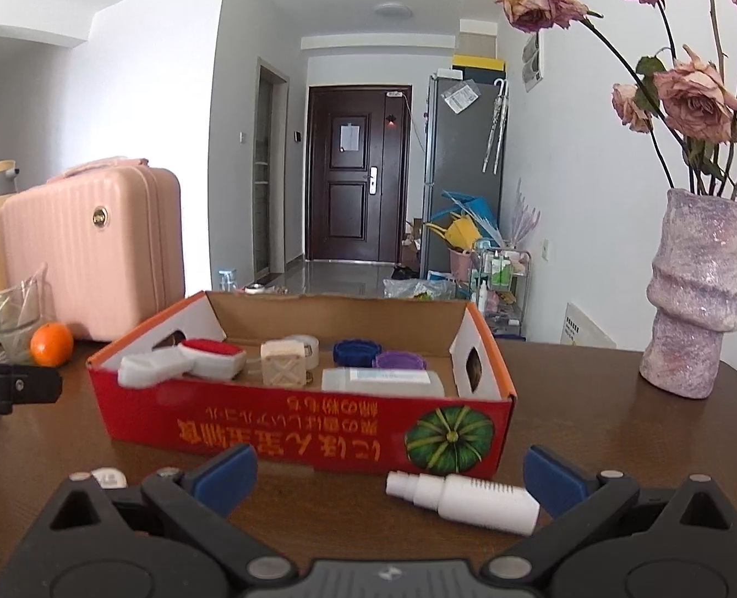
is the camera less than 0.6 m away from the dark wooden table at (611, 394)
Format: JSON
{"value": true}
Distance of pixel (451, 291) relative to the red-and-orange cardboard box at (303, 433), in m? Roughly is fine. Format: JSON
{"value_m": 2.4}
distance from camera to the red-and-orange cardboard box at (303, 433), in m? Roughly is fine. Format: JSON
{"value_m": 0.3}
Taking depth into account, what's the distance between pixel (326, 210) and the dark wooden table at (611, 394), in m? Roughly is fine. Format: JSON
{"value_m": 4.6}
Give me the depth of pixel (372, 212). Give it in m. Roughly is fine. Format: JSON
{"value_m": 4.7}
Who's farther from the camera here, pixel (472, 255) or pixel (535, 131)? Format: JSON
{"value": "pixel (472, 255)"}
